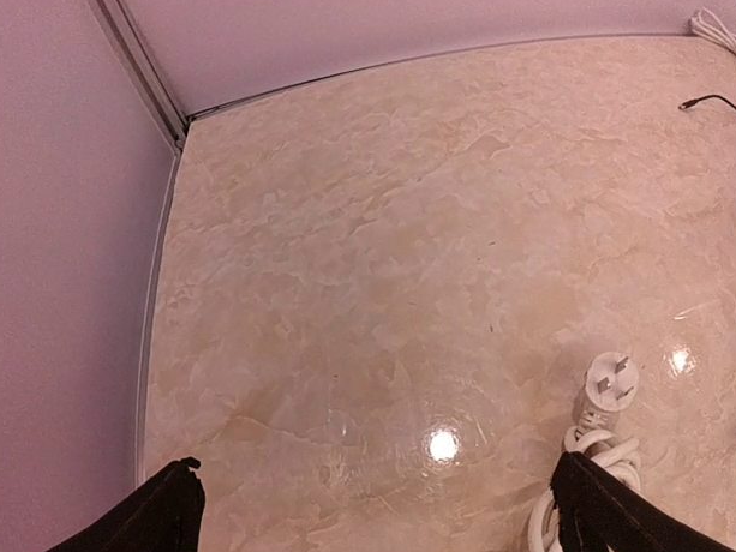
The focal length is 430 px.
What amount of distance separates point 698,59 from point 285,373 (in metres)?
0.68

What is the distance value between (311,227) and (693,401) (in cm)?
33.2

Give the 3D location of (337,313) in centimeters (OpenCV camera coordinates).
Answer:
(-2.2, 2.8, 31.3)

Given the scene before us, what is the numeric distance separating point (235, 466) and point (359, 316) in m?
0.14

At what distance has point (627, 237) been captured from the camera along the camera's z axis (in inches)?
11.86

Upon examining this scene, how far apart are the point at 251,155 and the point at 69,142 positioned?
0.645ft

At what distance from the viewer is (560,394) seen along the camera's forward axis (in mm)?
249

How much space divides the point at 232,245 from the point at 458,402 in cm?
23.8

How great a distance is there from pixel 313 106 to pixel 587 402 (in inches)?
16.43

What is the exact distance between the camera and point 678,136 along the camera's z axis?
35.3 cm

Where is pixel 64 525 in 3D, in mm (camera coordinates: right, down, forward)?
(-216, 177, 210)

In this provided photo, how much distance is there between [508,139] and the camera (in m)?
0.38

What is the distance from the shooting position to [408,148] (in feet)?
1.30

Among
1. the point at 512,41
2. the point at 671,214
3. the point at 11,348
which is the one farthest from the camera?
the point at 512,41

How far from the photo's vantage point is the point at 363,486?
0.24m

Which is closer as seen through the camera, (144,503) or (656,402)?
(144,503)

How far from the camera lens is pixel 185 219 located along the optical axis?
0.40m

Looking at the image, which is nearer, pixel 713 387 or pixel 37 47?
pixel 713 387

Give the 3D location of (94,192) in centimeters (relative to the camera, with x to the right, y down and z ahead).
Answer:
(-26.5, -8.1, 34.7)

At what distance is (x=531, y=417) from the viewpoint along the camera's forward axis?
246mm

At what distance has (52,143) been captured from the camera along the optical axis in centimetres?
28.9

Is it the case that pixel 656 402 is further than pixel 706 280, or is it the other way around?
pixel 706 280

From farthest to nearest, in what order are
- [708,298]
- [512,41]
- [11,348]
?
[512,41], [708,298], [11,348]
